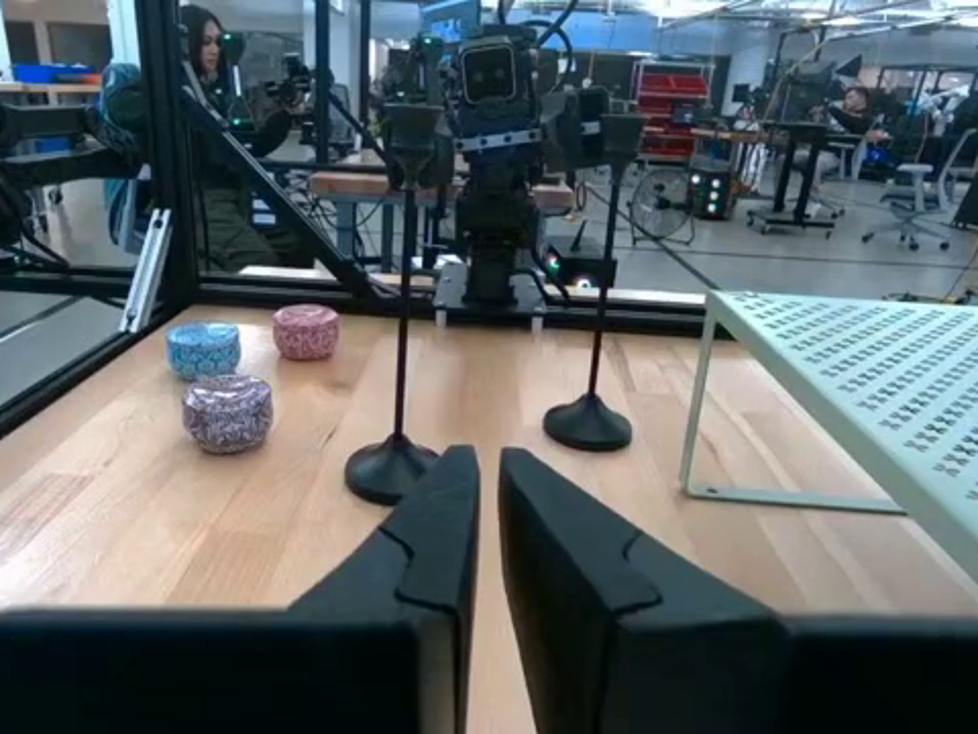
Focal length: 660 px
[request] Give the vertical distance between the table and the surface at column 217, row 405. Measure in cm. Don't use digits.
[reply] four centimetres
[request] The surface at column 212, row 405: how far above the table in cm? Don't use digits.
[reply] four centimetres
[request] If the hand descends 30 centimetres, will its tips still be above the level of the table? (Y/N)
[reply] N
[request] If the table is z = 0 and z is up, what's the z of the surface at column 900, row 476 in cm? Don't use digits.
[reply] fourteen centimetres
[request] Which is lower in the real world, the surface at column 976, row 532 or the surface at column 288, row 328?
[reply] the surface at column 288, row 328
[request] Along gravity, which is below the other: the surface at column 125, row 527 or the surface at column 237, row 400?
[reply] the surface at column 125, row 527
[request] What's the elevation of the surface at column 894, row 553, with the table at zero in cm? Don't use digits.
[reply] zero centimetres
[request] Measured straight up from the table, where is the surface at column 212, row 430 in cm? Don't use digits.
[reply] two centimetres
